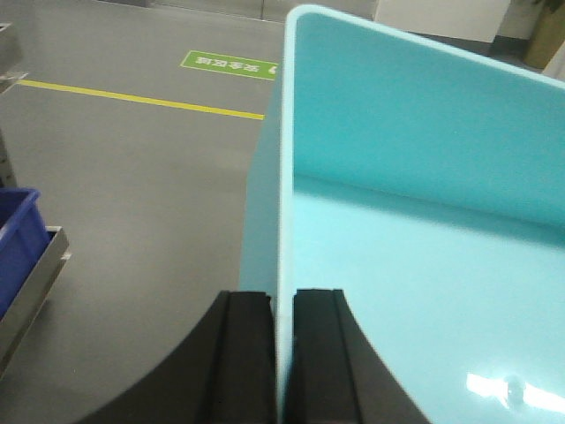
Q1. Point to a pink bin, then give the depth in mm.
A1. This image doesn't seem to have a pink bin in it.

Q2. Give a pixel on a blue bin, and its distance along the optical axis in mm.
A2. (407, 230), 256mm

